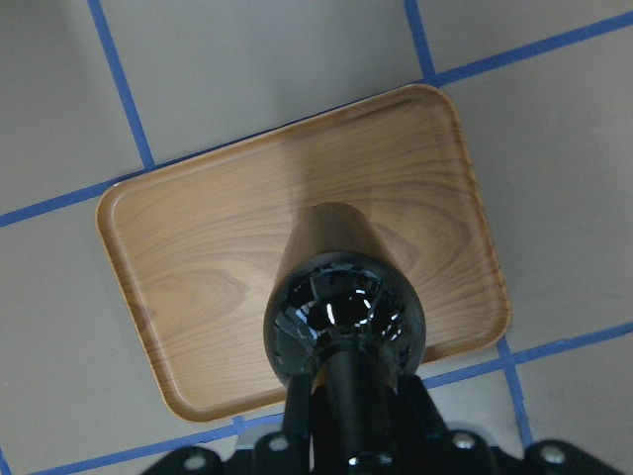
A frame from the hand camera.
What's the depth to the point at <525, 170>? Tell me briefly. From the viewpoint of this photo, the point at <525, 170> is 36.8 centimetres away.
What's the depth to the point at <417, 206>? Tell me briefly. From the viewpoint of this photo, the point at <417, 206> is 37.4 centimetres away.
What's the depth to the point at <616, 324>? Tell me briefly. From the viewpoint of this photo, the point at <616, 324> is 38.2 centimetres away.
What's the depth to the point at <402, 32>? Tell me briefly. From the viewpoint of this photo, the point at <402, 32> is 35.9 centimetres away.
What's the depth to the point at <366, 57>? Tell me briefly. From the viewpoint of this photo, the point at <366, 57> is 36.3 centimetres away.
What's the depth to the point at <566, 197>? Tell me briefly. From the viewpoint of this photo, the point at <566, 197> is 36.9 centimetres away.
